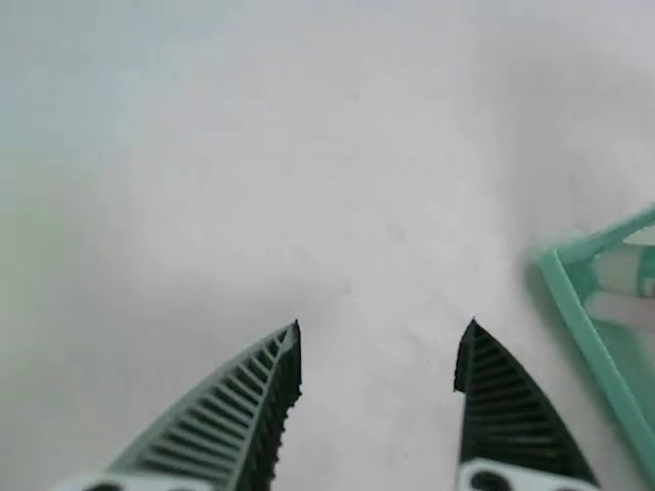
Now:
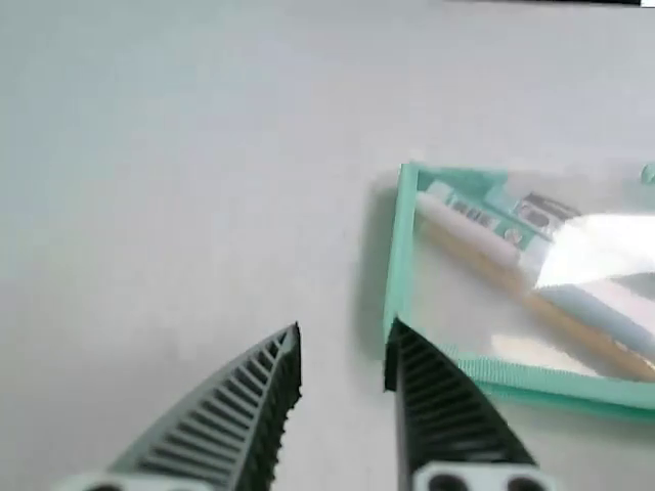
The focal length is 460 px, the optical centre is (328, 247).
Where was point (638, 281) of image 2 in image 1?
out of view
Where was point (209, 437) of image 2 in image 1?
on the gripper
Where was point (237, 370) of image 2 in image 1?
on the gripper
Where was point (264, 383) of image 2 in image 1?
on the gripper
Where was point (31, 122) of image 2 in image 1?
out of view
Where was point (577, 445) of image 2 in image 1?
out of view
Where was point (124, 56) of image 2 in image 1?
out of view
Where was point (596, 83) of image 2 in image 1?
out of view
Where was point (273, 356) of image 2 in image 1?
on the gripper
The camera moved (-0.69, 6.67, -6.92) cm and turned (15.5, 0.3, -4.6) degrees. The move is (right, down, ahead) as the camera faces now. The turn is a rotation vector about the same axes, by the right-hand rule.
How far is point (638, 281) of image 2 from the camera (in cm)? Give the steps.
Same point in image 1: out of view, so can't triangulate
Depth by eye ≈ 24.7 cm
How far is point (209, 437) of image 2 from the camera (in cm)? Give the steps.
Same point in image 1: it moves with the camera, so can't triangulate
Depth by eye ≈ 8.7 cm
